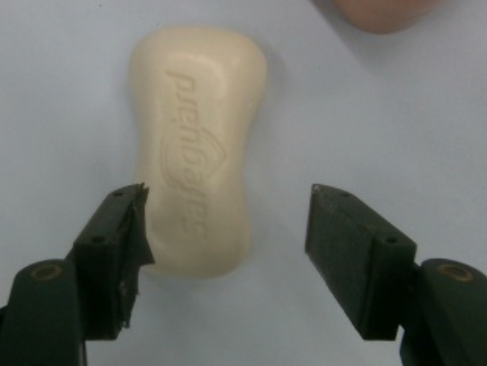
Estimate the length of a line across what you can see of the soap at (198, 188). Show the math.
Physical size ~ 9.6 cm
Endpoints: (198, 27), (198, 276)
Size in pixels = 276 - 27 = 249 px
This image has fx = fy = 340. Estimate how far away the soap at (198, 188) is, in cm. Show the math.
Depth = focal length * physical size / size in pixels = 340 * 9.6 / 249 = 13.1 cm
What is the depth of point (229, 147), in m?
0.127
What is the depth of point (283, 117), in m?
0.145
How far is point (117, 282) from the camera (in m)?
0.072
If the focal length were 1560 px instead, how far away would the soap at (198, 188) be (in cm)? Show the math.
Depth = focal length * physical size / size in pixels = 1560 * 9.6 / 249 = 60.1 cm
